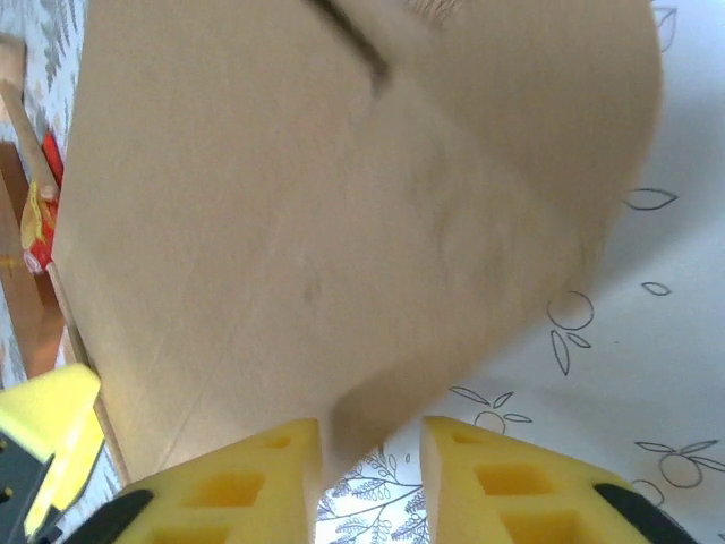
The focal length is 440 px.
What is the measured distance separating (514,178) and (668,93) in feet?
0.10

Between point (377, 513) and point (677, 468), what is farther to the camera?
point (377, 513)

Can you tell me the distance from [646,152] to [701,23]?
2.3 cm

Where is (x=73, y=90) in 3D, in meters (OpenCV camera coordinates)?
(-0.206, -0.128, 0.308)

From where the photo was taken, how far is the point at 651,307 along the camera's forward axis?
0.282ft

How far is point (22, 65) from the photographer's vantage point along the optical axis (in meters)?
0.38

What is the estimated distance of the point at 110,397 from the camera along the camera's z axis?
0.718ft

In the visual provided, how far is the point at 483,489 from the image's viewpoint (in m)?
0.07

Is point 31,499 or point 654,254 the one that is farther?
point 31,499

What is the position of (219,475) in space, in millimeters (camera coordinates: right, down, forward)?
(-24, 33, 71)

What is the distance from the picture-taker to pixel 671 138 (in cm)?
8.2

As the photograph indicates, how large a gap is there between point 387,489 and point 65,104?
13.82 inches

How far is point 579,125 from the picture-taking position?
0.298 ft

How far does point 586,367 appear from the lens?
0.10 meters

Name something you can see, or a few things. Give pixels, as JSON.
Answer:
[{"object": "box", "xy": [341, 204]}]

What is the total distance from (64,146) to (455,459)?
378mm

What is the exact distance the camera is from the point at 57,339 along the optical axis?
383 millimetres
